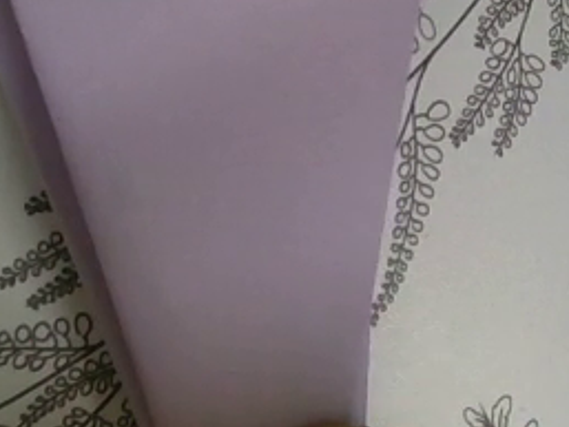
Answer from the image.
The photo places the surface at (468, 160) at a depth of 11 centimetres.
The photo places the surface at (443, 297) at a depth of 10 centimetres.
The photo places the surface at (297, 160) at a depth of 9 centimetres.
